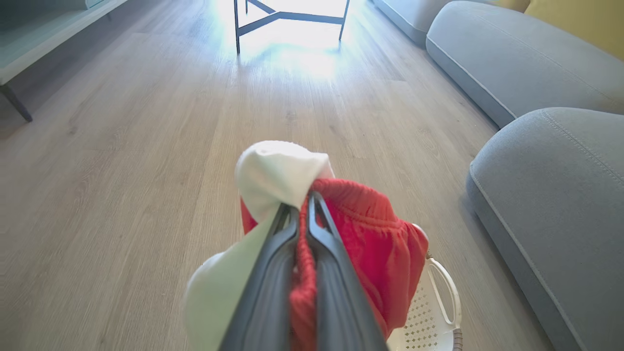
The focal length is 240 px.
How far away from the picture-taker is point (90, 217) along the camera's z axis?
1.872 feet

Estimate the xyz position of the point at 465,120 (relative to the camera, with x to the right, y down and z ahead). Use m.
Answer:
(0.715, -0.216, 1.075)

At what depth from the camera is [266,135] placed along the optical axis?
824 millimetres

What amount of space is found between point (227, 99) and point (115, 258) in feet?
2.15

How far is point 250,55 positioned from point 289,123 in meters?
0.58

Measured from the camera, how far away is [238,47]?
122.3cm

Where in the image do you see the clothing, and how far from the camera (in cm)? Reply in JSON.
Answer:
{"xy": [375, 239], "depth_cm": 11.6}

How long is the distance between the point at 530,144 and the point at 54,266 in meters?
1.07

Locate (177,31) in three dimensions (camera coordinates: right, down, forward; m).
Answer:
(-0.742, -0.763, 1.314)

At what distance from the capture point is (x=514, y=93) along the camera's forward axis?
917 mm

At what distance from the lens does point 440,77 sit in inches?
52.79

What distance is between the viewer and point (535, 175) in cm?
48.7

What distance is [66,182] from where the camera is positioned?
2.046 feet

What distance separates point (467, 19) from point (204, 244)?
1529mm

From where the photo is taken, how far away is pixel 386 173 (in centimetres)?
78.1

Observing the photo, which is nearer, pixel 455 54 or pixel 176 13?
pixel 455 54

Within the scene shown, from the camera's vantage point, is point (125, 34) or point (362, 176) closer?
point (362, 176)
